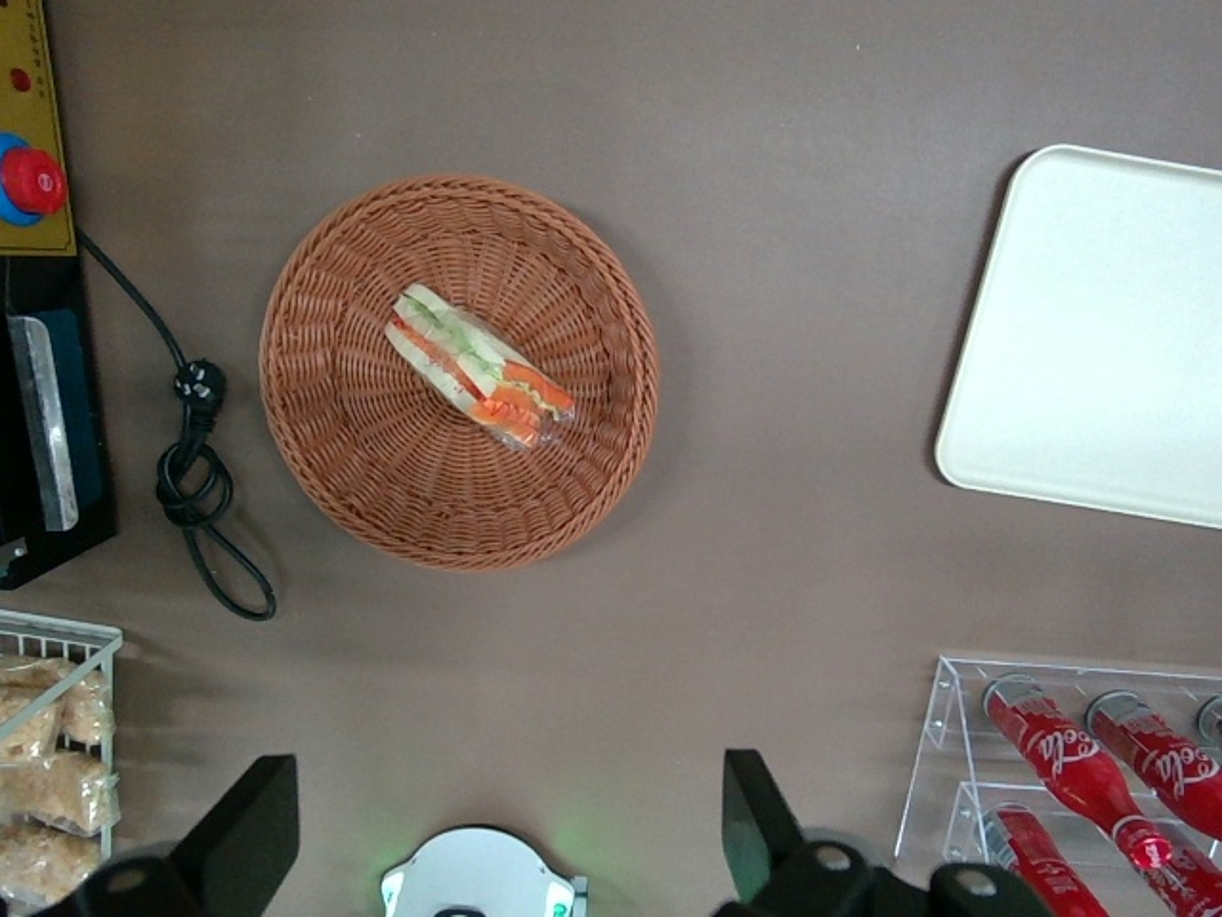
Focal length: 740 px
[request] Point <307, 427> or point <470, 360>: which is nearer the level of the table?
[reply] Point <307, 427>
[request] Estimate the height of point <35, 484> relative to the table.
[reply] 0.105 m
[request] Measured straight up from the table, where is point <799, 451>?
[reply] 0.000 m
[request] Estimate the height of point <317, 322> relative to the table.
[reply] 0.030 m
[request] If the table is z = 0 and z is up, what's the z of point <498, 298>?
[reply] 0.019 m
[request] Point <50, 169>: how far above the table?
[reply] 0.043 m
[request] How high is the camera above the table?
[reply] 0.598 m
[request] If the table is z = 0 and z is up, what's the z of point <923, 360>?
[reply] 0.000 m
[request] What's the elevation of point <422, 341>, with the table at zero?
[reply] 0.074 m
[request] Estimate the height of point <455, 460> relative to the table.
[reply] 0.019 m
